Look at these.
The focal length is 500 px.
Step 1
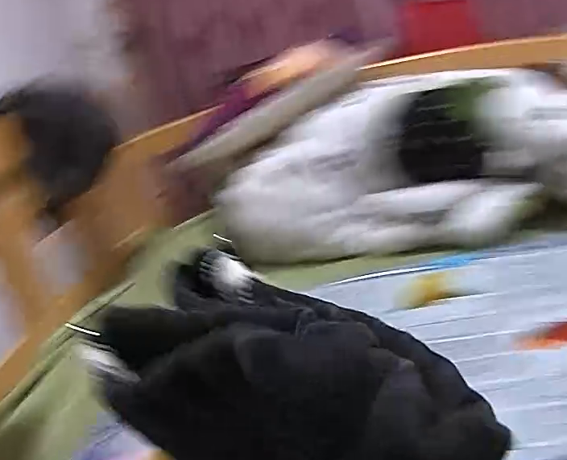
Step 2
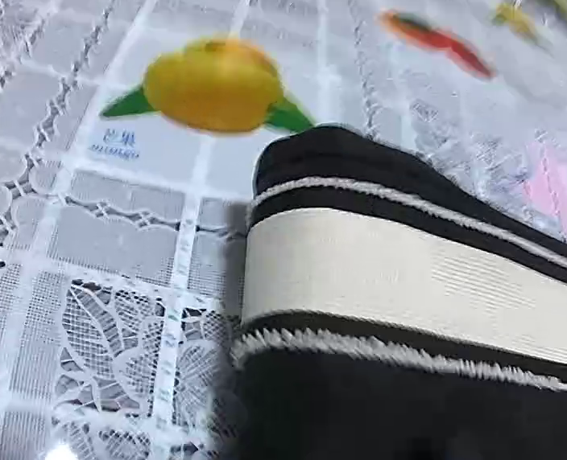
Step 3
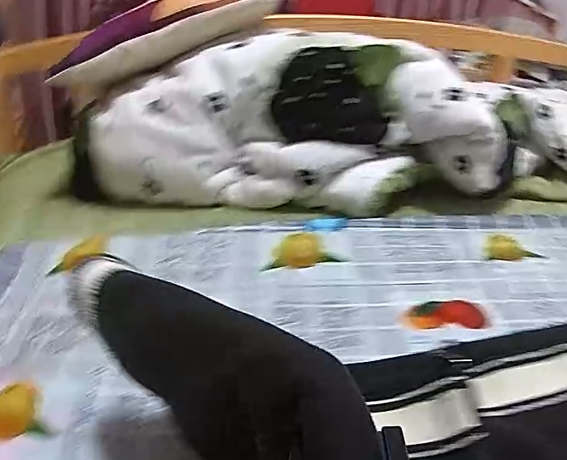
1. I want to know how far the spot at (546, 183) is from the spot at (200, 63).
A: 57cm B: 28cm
A
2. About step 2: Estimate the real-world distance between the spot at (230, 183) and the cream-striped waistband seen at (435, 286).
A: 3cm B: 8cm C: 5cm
B
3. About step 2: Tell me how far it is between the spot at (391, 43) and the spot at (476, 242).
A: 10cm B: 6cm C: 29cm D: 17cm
D
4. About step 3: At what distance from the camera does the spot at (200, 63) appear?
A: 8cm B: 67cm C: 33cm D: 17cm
B
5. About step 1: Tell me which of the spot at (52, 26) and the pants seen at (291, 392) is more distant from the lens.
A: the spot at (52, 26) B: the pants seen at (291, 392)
A
